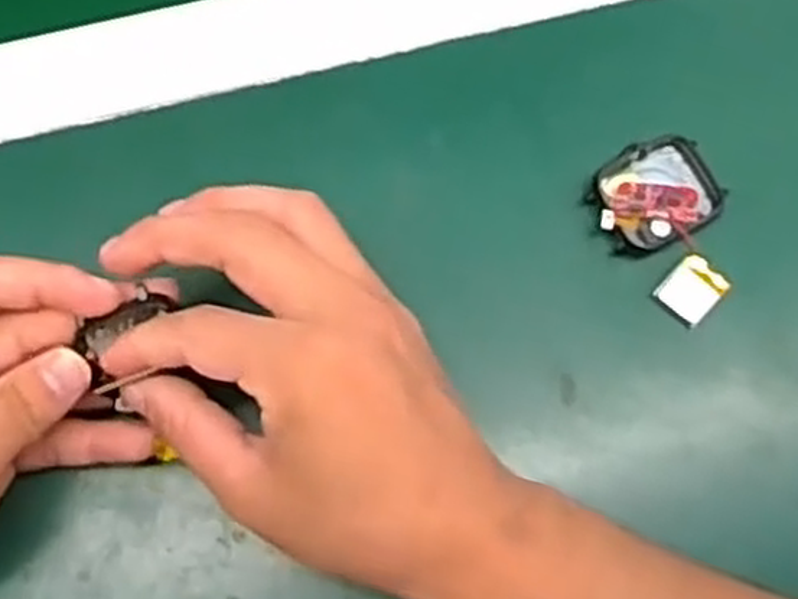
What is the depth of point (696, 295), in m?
0.400
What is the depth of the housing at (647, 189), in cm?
41.2
